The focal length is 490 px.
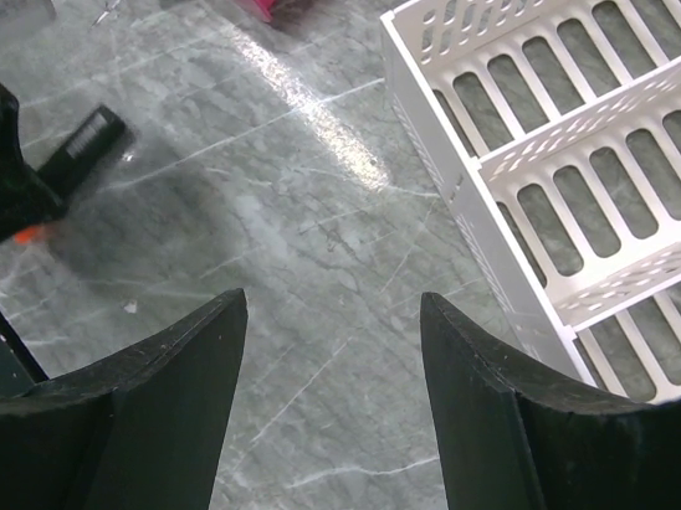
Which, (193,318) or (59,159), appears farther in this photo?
(59,159)

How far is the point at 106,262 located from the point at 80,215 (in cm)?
3.8

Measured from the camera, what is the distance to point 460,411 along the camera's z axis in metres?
0.094

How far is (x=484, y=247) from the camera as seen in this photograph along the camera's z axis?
0.841ft

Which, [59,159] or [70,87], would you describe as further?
[70,87]

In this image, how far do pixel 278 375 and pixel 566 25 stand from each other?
278 mm

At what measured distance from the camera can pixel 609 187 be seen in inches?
11.04

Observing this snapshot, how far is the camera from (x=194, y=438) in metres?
0.103

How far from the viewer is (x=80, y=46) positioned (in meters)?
0.340

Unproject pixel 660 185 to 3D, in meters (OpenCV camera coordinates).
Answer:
(0.185, -0.040, 0.277)

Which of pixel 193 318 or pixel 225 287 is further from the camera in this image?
pixel 225 287

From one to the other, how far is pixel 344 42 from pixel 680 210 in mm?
226

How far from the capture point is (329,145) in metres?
0.309

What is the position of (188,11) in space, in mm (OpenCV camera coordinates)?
(-105, -167, 331)

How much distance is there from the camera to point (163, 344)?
10.0 centimetres

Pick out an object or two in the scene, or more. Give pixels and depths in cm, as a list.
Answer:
- desk [315, 184]: 30.8 cm

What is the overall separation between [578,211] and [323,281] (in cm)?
15.7

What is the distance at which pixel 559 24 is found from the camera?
29.1cm
